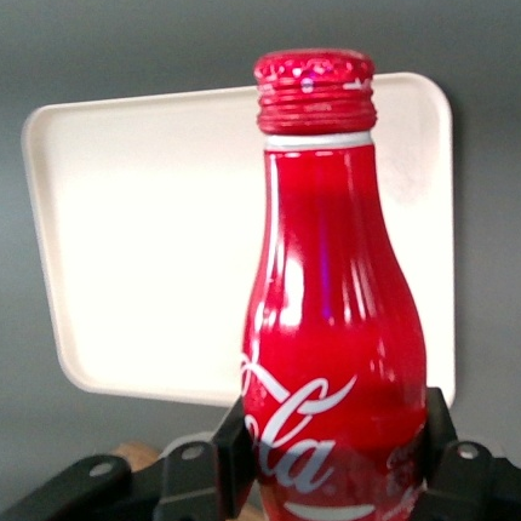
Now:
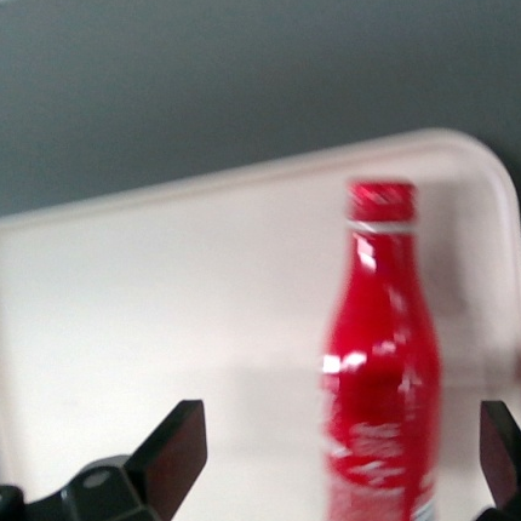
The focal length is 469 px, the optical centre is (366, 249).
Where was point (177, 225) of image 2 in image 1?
[205, 123]
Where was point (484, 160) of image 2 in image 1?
[432, 96]
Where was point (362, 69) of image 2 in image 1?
[357, 22]
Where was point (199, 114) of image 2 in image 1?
[229, 39]
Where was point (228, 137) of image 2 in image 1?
[251, 60]
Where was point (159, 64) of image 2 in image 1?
out of view
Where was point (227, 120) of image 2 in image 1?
[251, 47]
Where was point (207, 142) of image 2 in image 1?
[234, 61]
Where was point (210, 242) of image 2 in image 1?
[231, 137]
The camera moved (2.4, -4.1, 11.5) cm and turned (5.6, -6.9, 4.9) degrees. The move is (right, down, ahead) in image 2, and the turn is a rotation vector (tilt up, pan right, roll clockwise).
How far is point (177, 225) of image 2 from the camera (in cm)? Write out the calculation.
In image 1: (205, 123)
Lens distortion: small
Without the rotation = (205, 123) rotated by (-5.6, 6.9, -4.9) degrees = (261, 185)
Shift in x = 261 - 177 = 84 px
Pixels from centre = 261 - 366 = -105 px
Depth = (focal length * move right - pixels from centre * move ahead) / shift = (469 * 2.4 - (-105) * 11.5) / 84 = (1125.6 - (-1207.5)) / 84 = 2333.1 / 84 = 27.8 cm
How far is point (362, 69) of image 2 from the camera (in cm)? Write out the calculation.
In image 1: (357, 22)
Lens distortion: small
Without the rotation = (357, 22) rotated by (-5.6, 6.9, -4.9) degrees = (396, 75)
Shift in x = 396 - 362 = 34 px
Pixels from centre = 396 - 366 = 30 px
Depth = (focal length * move right - pixels from centre * move ahead) / shift = (469 * 2.4 - 30 * 11.5) / 34 = (1125.6 - 345) / 34 = 780.6 / 34 = 23.0 cm
